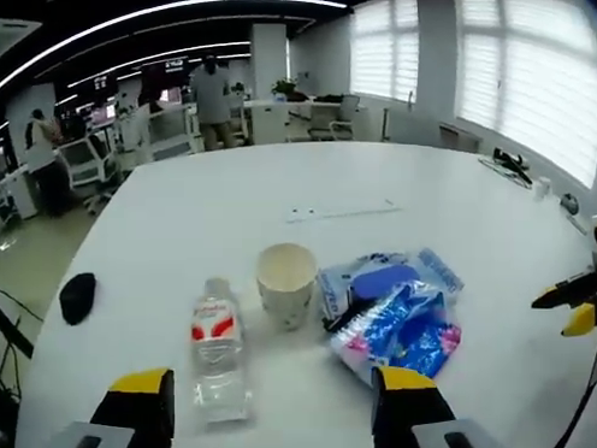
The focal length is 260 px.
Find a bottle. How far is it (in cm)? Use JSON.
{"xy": [222, 395], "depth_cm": 20.1}
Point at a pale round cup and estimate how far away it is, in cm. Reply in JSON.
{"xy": [285, 272], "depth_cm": 25.9}
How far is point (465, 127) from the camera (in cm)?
184.4
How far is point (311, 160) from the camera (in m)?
0.780
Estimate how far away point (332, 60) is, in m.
3.838
